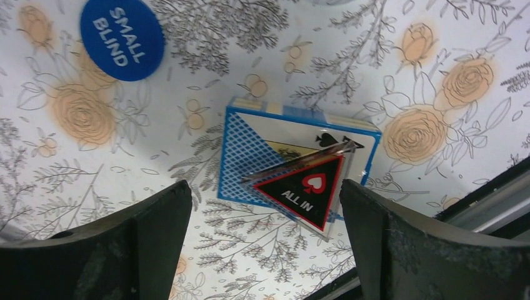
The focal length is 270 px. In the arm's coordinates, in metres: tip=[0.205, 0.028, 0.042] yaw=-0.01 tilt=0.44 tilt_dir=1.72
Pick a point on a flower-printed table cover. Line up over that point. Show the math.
Flower-printed table cover: at (413, 65)
Spot straight below the gripper: (268, 173)
Error right in the picture ≈ 0.081 m
Error up in the picture ≈ 0.060 m
Picture right, in the arm's axes = (cos(yaw), sin(yaw)) = (cos(-0.01), sin(-0.01)) = (1.000, -0.010)
Picture up, in the arm's axes = (-sin(yaw), cos(yaw)) = (0.010, 1.000)
Move = error right × picture right + error up × picture up = 0.081 × (1.000, -0.010) + 0.060 × (0.010, 1.000) = (0.082, 0.059) m
Goal = tip + move = (0.205, 0.028) + (0.082, 0.059) = (0.287, 0.087) m
Length of the move = √(0.082² + 0.059²) = 0.101 m
Lined up to begin with (within 0.02 m)? 0.101 ≥ 0.02, so no
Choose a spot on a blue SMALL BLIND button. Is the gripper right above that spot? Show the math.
Blue SMALL BLIND button: at (122, 37)
Spot straight below the gripper: (268, 173)
Error right in the picture ≈ -0.086 m
Error up in the picture ≈ 0.075 m
Picture right, in the arm's axes = (cos(yaw), sin(yaw)) = (cos(-0.01), sin(-0.01)) = (1.000, -0.010)
Picture up, in the arm's axes = (-sin(yaw), cos(yaw)) = (0.010, 1.000)
Move = error right × picture right + error up × picture up = -0.086 × (1.000, -0.010) + 0.075 × (0.010, 1.000) = (-0.085, 0.076) m
Goal = tip + move = (0.205, 0.028) + (-0.085, 0.076) = (0.120, 0.104) m
Length of the move = √((-0.085)² + 0.076²) = 0.114 m
Lined up (within 0.02 m)? 0.114 ≥ 0.02, so no
